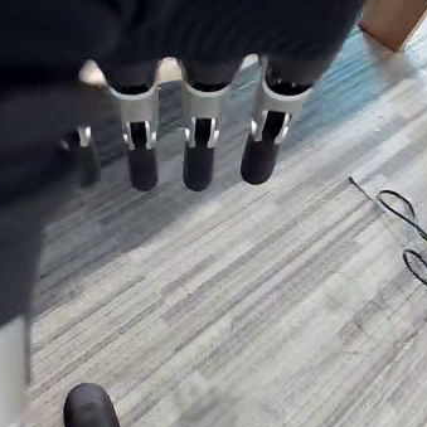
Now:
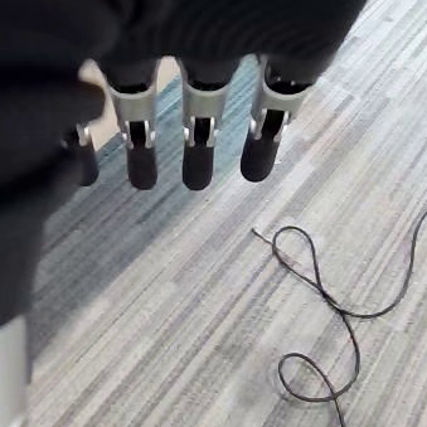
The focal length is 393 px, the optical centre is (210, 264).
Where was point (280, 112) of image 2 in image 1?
on the gripper
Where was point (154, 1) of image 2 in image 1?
on the gripper
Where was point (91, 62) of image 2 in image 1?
on the gripper
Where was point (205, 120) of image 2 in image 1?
on the gripper
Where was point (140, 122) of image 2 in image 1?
on the gripper
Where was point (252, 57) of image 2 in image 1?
on the gripper
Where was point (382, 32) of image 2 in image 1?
on the gripper
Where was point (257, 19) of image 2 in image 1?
on the gripper
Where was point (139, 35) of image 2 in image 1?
on the gripper
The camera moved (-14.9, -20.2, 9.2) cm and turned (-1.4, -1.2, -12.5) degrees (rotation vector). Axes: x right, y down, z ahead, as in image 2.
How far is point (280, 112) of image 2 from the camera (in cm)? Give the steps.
In image 1: it moves with the camera, so can't triangulate
Estimated depth ~ 15.9 cm
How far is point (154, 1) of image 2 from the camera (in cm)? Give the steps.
In image 1: it moves with the camera, so can't triangulate
Estimated depth ~ 7.0 cm
